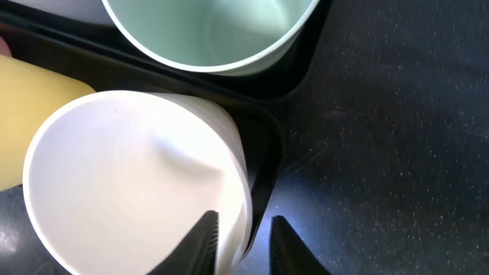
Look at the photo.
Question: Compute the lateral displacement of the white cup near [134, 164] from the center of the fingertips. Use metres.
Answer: Left: 0.059 metres.

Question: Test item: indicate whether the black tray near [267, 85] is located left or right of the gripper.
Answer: Right.

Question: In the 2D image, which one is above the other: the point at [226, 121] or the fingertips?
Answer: The point at [226, 121].

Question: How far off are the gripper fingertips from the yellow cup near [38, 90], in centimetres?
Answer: 11.3 centimetres.

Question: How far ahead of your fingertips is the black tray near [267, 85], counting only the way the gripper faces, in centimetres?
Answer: 8.4 centimetres.

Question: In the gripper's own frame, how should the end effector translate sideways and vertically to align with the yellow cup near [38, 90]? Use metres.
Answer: Left: 0.099 metres, then up: 0.039 metres.

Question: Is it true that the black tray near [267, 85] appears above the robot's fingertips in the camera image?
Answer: Yes.

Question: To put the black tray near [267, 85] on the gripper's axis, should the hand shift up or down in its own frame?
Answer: Up.

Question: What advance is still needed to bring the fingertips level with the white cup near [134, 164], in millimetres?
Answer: 37 millimetres.

